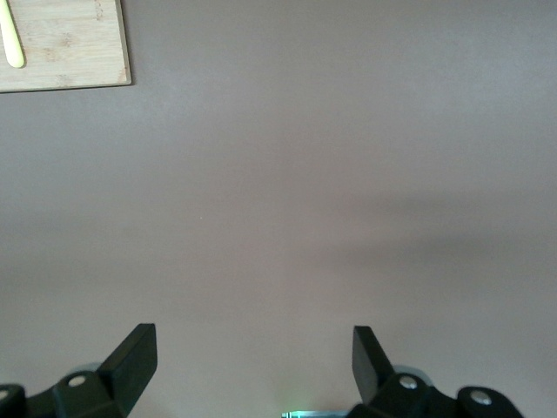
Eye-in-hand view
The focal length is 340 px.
Seen from the camera, the spot at pixel (185, 187) lies at a depth of 56.2 centimeters.
The spot at pixel (482, 350) appears at a camera distance of 63.4 centimeters.
Looking through the camera, the spot at pixel (452, 141) is about 54.1 centimeters away.
From where the picture was taken, the spot at pixel (76, 344) is about 63.6 centimeters away.
Seen from the camera, the spot at pixel (395, 195) lies at a depth of 56.3 centimeters.
Relative to the camera, the spot at pixel (448, 57) sits at a depth of 51.0 centimeters.
The spot at pixel (473, 246) lies at roughly 58.3 centimeters from the camera.
Measured point to point, the spot at pixel (395, 195) and the spot at pixel (473, 246) are 17.0 centimeters apart.
